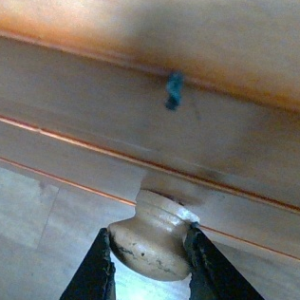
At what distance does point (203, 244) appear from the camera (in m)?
0.090

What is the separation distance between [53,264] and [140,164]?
36.9 centimetres

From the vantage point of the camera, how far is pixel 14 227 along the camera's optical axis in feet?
1.394

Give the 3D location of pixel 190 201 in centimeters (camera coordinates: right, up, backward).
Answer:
(1.0, -1.3, -9.4)

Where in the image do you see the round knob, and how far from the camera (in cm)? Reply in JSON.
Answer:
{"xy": [152, 226], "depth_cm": 9.1}

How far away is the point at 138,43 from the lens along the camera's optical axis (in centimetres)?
4.8

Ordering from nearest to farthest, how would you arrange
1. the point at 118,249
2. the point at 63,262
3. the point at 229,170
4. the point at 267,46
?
the point at 267,46, the point at 229,170, the point at 118,249, the point at 63,262

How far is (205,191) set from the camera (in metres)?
0.084

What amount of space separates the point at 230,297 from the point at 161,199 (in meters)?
0.026

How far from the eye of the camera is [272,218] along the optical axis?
9.0 cm

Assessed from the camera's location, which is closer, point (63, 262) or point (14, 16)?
point (14, 16)

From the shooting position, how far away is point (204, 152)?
69 millimetres

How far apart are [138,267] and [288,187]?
0.040 meters

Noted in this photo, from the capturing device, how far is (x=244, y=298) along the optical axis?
0.075 meters

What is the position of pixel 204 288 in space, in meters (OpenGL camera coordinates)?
(0.012, -0.030, -0.082)

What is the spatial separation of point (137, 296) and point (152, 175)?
0.349 m

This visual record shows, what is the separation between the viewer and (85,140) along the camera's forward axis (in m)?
0.091

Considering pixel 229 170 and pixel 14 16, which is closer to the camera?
pixel 14 16
